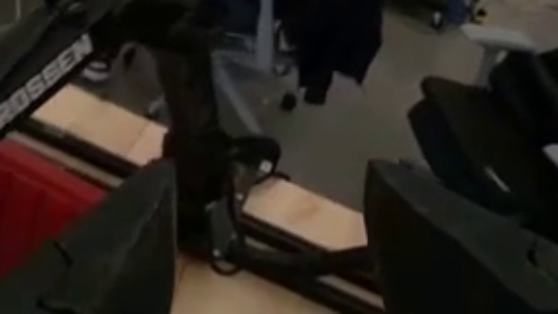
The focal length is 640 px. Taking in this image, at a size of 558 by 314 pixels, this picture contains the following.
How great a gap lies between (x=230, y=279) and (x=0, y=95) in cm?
47.3

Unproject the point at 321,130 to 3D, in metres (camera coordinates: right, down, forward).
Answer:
(0.172, -0.118, 2.752)

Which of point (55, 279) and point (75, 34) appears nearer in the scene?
point (55, 279)

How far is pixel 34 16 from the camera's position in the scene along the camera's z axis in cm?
38.7

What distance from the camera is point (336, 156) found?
2653mm

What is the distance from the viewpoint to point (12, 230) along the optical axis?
55.2 centimetres

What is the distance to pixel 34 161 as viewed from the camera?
20.61 inches

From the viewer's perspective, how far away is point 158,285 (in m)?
0.087

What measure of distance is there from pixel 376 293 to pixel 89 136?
1.428ft

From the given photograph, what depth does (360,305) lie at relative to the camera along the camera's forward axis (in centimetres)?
81.9

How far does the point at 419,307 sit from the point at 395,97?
315.1cm

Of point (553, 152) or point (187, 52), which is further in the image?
point (553, 152)

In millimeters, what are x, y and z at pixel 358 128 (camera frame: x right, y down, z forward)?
(342, -132, 2867)

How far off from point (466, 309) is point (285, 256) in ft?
2.428

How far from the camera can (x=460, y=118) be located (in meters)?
2.091

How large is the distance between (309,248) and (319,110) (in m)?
2.040

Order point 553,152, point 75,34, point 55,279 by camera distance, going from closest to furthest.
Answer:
point 55,279 → point 75,34 → point 553,152

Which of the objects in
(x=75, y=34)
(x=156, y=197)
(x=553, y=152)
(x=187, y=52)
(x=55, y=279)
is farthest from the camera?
(x=553, y=152)

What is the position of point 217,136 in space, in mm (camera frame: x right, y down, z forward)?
(-70, -23, 699)

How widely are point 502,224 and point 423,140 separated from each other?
2.112 m

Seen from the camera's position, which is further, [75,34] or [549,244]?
[75,34]

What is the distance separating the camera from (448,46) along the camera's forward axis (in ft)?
12.723

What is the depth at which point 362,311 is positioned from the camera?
2.670 ft
